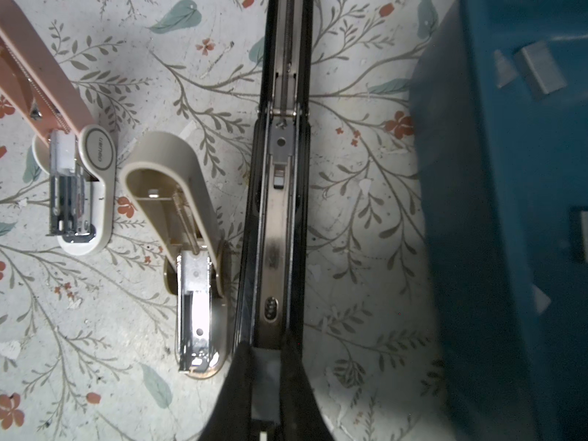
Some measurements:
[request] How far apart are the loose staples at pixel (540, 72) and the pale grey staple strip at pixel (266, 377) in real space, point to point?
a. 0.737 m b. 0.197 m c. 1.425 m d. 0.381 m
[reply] b. 0.197 m
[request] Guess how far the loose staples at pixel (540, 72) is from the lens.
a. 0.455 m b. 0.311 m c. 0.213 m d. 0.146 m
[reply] d. 0.146 m
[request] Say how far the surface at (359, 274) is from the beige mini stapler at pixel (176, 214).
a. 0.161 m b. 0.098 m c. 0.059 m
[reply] b. 0.098 m
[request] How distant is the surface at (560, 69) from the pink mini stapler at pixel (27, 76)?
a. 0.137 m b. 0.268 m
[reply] b. 0.268 m
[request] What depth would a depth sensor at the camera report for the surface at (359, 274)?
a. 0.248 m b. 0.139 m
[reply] b. 0.139 m
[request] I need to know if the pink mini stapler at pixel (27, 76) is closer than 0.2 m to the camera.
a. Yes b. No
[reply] a. Yes
